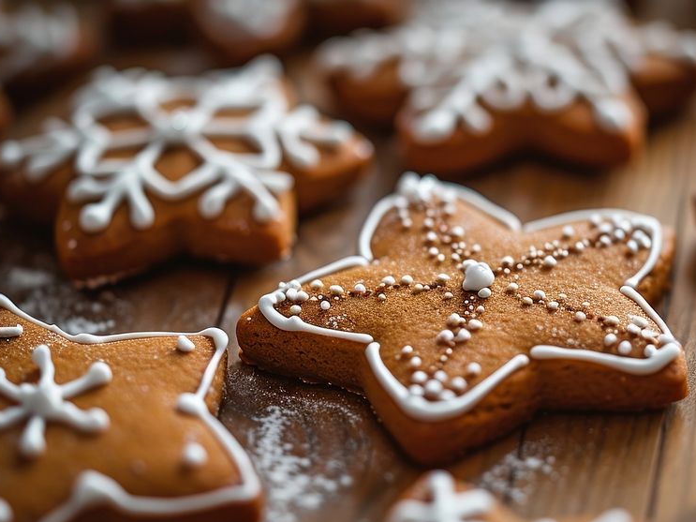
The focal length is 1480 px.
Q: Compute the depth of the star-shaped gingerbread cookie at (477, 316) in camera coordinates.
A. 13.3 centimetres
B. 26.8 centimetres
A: B.
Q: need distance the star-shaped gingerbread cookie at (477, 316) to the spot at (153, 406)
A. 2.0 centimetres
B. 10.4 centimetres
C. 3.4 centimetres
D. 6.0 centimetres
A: D.
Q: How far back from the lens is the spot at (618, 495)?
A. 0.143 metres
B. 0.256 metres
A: B.
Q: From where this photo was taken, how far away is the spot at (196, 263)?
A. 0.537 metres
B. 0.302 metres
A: B.
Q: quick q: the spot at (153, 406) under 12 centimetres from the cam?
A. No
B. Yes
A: A.
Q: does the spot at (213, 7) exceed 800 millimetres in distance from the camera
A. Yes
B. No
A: B.
